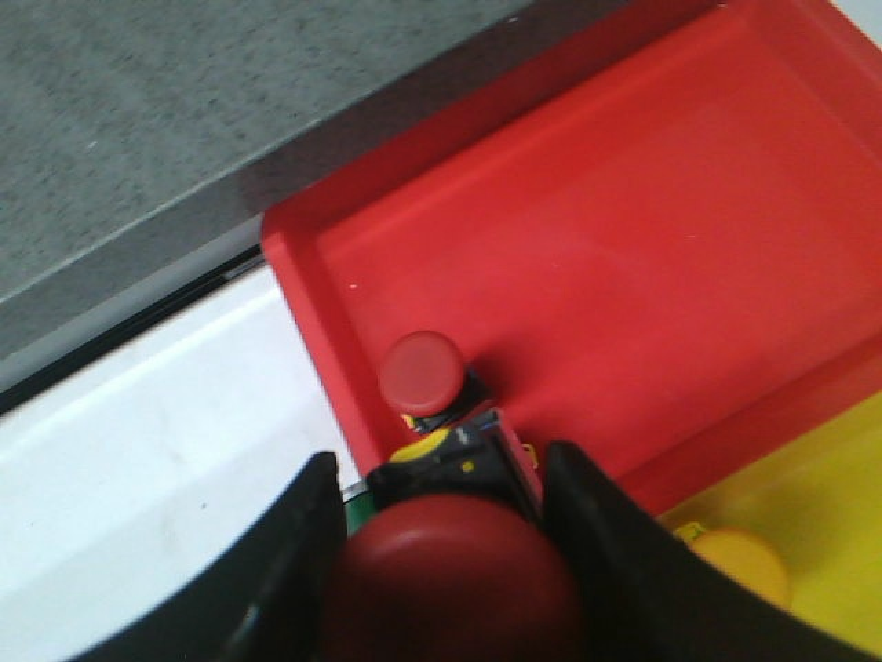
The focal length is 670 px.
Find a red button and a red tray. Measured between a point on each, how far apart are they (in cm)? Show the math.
Red button: pixel (423, 366), depth: about 28.6 cm
Red tray: pixel (651, 258), depth: about 36.1 cm
Gap in the image plane: about 13.0 cm
Depth gap = 36.1 - 28.6 = 7.5 cm
Total distance = sqrt(gap in the image plane^2 + depth gap^2) = sqrt(13.0^2 + 7.5^2) = 15.0 cm
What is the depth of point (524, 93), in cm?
39.0
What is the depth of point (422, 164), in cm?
40.1
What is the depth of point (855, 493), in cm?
30.5
